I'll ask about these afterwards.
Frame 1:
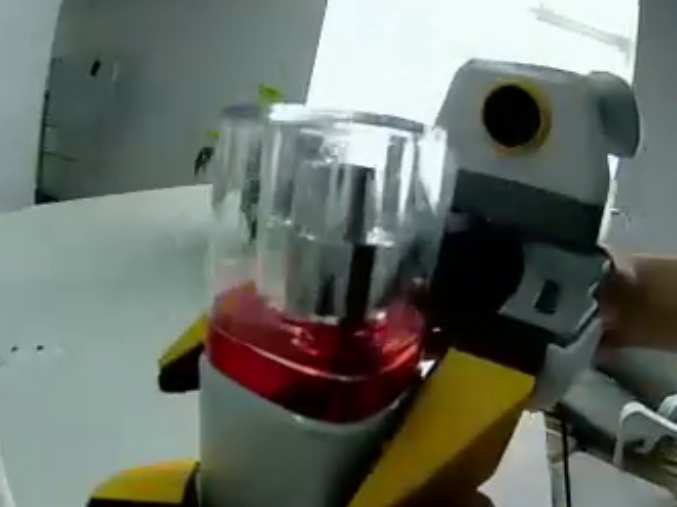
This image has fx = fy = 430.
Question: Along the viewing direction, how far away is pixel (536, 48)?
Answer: 199.1 centimeters.

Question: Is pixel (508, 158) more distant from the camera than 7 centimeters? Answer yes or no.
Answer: Yes.

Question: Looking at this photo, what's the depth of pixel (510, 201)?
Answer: 15.0 centimeters.

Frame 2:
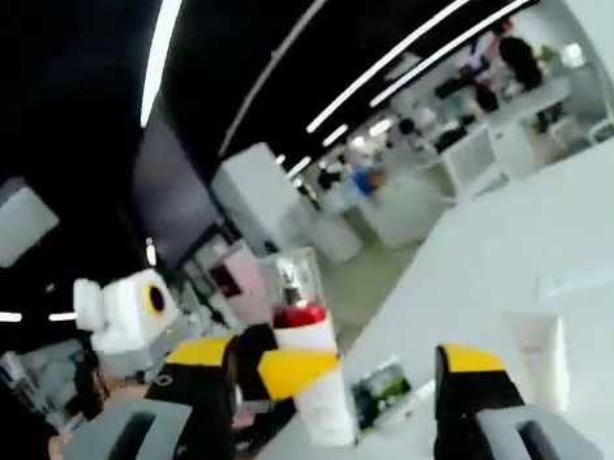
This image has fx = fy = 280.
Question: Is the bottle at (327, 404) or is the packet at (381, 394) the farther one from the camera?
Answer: The packet.

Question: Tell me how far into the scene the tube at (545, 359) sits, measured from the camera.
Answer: 15.4 centimeters.

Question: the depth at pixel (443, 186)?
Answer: 241.9 centimeters.

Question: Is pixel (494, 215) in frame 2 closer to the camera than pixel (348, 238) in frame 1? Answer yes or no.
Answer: No.

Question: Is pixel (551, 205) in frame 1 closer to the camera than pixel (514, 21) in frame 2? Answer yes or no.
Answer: Yes.

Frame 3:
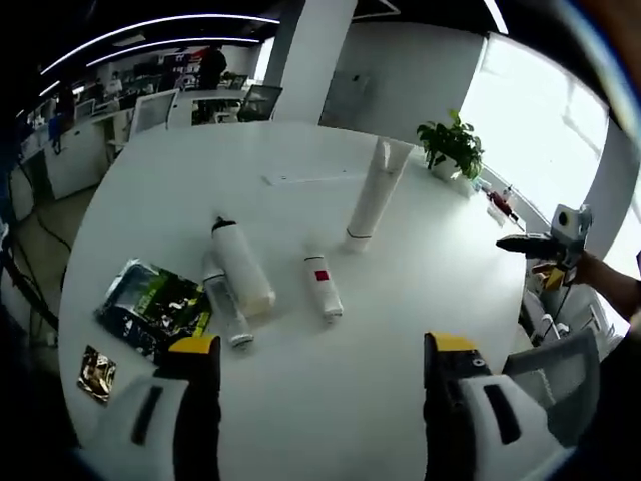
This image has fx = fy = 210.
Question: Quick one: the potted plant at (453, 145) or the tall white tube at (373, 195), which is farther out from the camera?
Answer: The potted plant.

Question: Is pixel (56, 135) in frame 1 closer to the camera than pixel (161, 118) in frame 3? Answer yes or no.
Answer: No.

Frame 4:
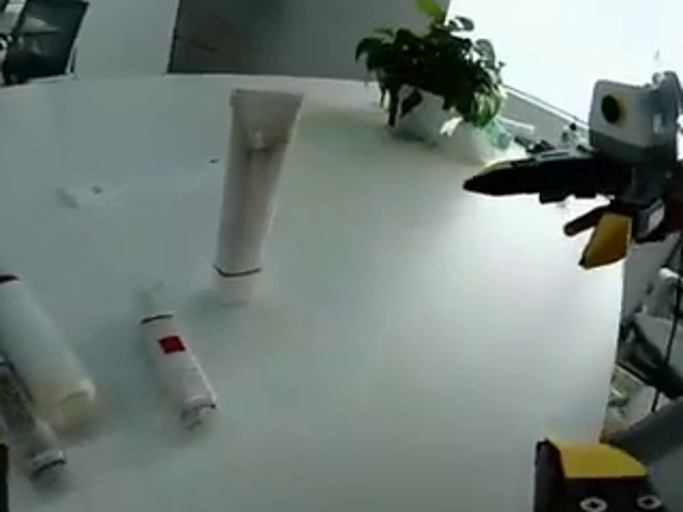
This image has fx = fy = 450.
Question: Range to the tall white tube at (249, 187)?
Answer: 33.2 centimeters.

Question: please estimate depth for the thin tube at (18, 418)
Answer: 19.7 centimeters.

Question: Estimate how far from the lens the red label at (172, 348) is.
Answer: 28.7 centimeters.

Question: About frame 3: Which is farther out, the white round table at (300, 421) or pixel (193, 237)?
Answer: Pixel (193, 237).

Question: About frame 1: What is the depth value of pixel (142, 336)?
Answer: 50.5 centimeters.

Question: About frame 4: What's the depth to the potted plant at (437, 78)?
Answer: 101.7 centimeters.

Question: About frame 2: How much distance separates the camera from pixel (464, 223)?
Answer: 84.2 centimeters.

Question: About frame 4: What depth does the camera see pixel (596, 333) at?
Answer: 53.3 centimeters.

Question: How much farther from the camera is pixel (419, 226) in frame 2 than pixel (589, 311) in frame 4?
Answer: 219.2 centimeters.

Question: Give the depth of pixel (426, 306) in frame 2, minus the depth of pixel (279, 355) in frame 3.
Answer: 40.9 centimeters.

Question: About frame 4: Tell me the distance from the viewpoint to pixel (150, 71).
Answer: 273.6 centimeters.

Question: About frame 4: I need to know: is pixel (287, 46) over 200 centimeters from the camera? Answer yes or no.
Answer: Yes.

